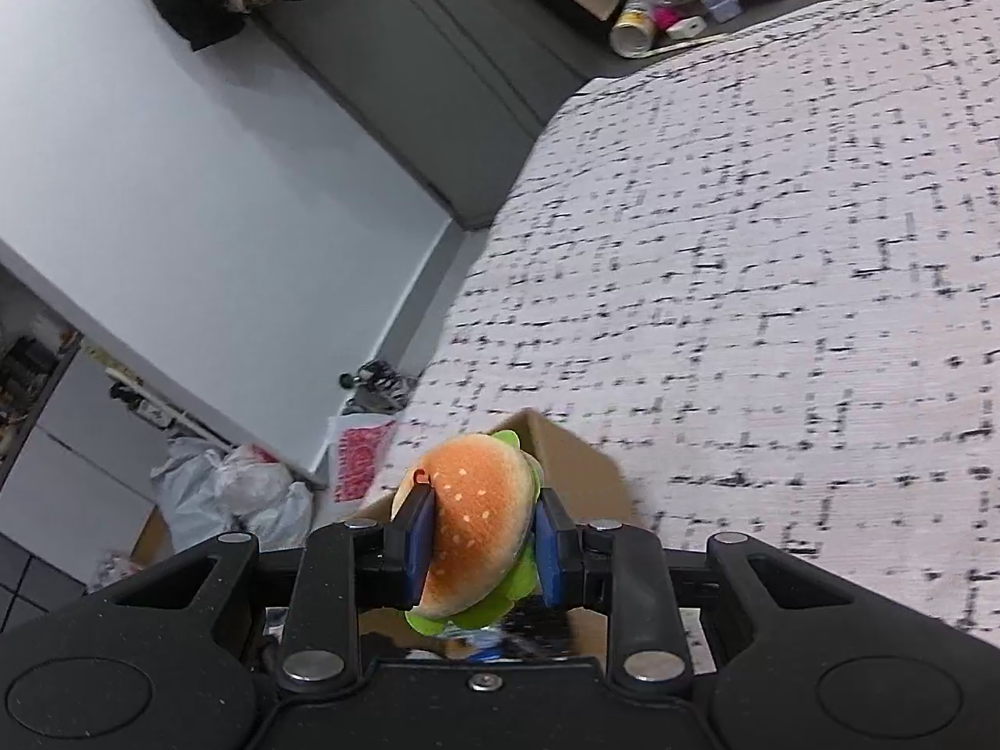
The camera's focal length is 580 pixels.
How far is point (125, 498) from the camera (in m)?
2.030
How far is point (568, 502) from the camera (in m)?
0.235
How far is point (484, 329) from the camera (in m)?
0.514
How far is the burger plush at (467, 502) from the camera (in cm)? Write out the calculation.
True size ~ 4.6 cm
Edges: (458, 436), (484, 625)
Apparent size = sqrt((484 - 458)**2 + (625 - 436)**2) = 191 px
Depth = focal length * true size / apparent size = 580 * 4.6 / 191 = 14.0 cm
